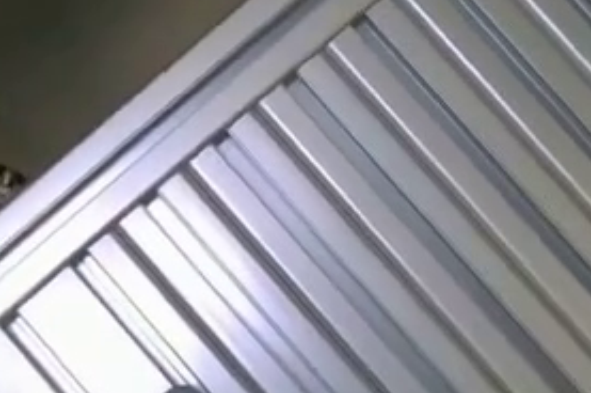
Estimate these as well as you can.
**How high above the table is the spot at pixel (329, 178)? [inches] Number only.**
0.0

